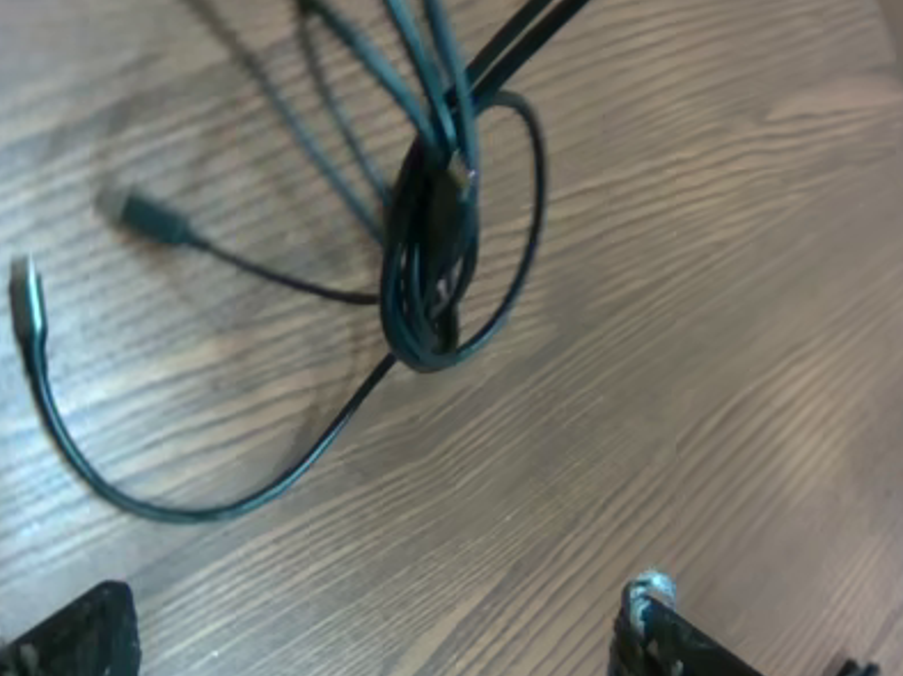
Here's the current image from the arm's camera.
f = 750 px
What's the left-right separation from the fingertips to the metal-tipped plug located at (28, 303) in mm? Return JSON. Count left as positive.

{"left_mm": 133}

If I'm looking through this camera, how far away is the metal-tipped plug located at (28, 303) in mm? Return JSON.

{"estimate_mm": 277}

